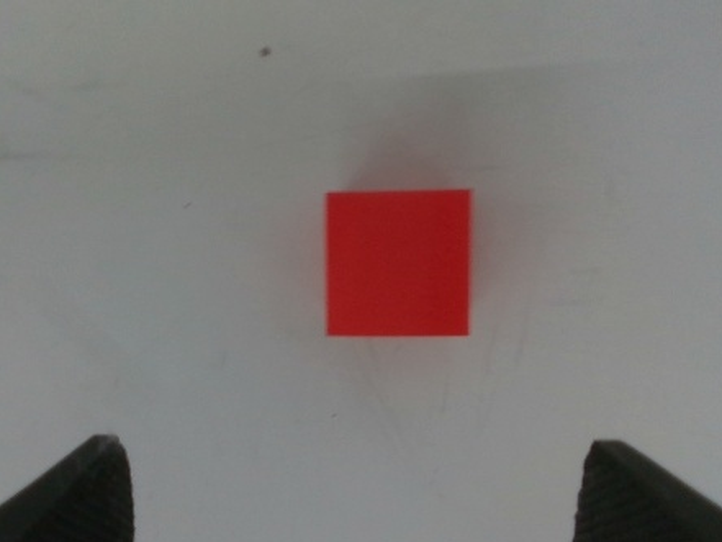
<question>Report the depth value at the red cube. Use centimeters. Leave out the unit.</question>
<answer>25.1</answer>
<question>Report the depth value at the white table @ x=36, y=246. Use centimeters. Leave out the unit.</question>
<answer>31.6</answer>
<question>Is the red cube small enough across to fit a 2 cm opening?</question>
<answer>no</answer>
